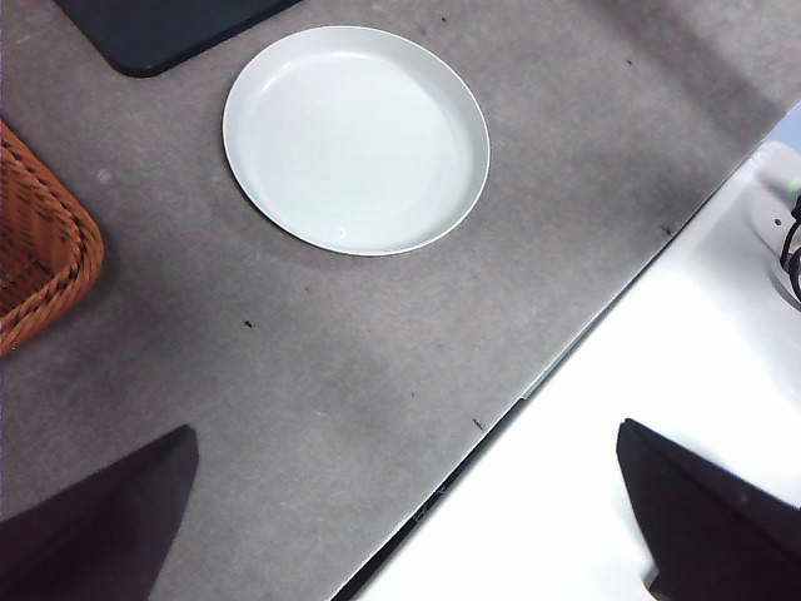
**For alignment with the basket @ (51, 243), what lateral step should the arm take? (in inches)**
7.7 in left

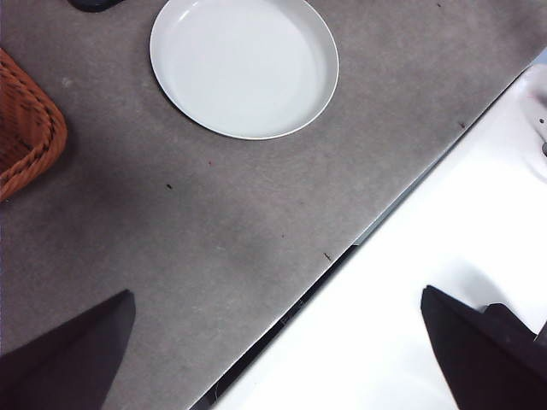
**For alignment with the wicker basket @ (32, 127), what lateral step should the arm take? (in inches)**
7.6 in left

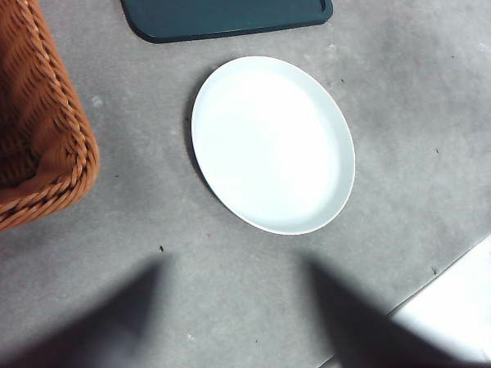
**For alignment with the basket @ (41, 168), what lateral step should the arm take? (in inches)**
5.5 in left

